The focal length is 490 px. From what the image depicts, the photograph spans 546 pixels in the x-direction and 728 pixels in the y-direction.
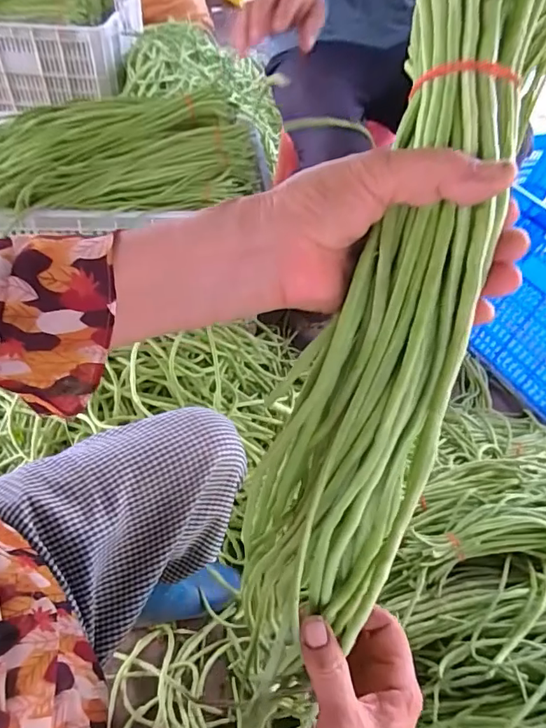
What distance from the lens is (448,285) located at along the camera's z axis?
0.254 meters

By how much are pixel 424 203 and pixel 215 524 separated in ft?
1.133

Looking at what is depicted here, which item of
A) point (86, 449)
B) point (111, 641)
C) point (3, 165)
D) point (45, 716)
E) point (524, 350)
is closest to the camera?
point (45, 716)

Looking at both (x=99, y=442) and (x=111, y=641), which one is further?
(x=99, y=442)

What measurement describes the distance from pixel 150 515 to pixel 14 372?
18.2 centimetres

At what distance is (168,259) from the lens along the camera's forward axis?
0.278m

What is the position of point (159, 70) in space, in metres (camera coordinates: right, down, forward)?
(-0.341, -0.818, 1.569)

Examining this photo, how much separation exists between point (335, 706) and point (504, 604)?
18.95 inches

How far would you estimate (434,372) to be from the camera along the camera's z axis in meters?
0.257

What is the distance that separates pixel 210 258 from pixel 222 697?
653mm

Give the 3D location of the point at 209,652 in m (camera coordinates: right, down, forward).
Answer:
(-0.096, 0.443, 0.680)

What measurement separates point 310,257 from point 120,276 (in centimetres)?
10.5

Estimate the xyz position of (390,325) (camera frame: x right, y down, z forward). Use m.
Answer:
(0.056, -0.016, 0.259)

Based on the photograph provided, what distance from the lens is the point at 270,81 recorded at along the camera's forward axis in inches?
43.64

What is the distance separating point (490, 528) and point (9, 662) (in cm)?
62.2

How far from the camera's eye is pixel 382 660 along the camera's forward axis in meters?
0.278

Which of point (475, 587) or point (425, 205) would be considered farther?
point (475, 587)

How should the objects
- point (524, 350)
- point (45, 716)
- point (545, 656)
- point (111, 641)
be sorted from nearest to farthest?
point (45, 716), point (111, 641), point (545, 656), point (524, 350)

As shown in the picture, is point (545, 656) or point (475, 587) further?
point (475, 587)

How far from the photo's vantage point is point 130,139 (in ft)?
3.008

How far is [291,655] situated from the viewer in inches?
10.91

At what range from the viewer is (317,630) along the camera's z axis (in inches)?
10.26

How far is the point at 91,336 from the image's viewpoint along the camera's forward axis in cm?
29.2
